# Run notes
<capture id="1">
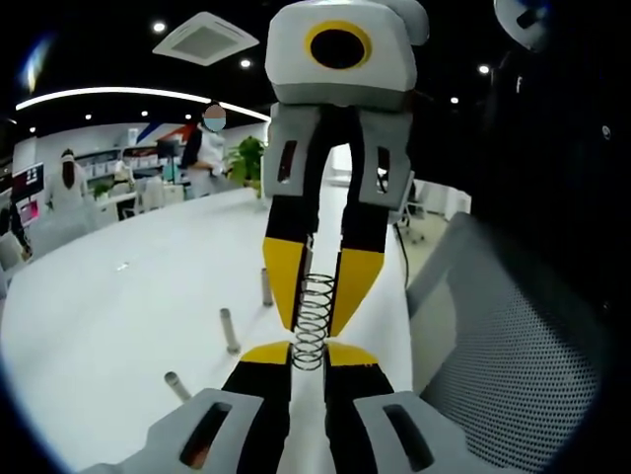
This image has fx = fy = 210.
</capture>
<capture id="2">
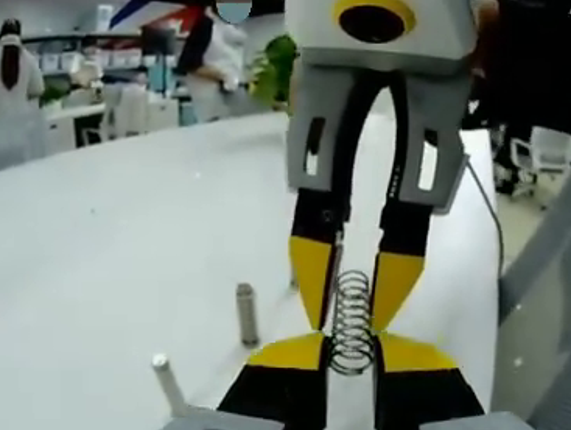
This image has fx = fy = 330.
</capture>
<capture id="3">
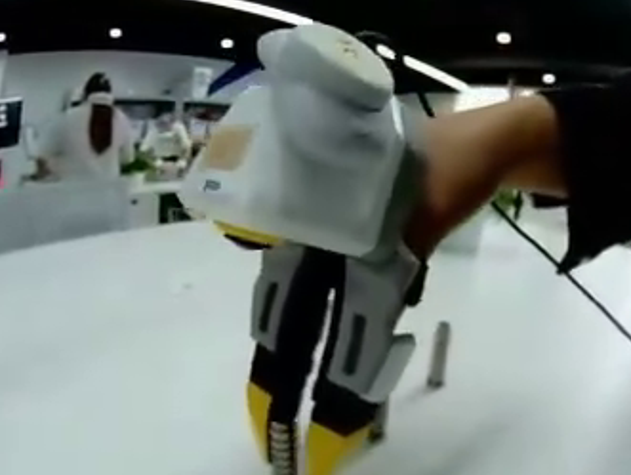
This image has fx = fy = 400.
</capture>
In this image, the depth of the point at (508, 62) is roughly 402.6 cm.
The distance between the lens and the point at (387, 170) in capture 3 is 13.4 cm.
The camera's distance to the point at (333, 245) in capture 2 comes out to 15.0 cm.
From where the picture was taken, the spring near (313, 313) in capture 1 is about 10.5 cm away.
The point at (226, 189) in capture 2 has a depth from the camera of 63.5 cm.
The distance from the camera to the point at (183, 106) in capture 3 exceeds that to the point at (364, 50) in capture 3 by 451.8 cm.
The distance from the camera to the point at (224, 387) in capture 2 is 22.1 cm.
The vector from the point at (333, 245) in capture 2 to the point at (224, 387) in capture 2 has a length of 15.2 cm.
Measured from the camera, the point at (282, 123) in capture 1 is 10.8 cm away.
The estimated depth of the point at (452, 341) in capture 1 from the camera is 18.9 cm.
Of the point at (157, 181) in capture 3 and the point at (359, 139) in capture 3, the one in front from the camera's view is the point at (359, 139) in capture 3.
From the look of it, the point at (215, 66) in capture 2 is 156.6 cm from the camera.
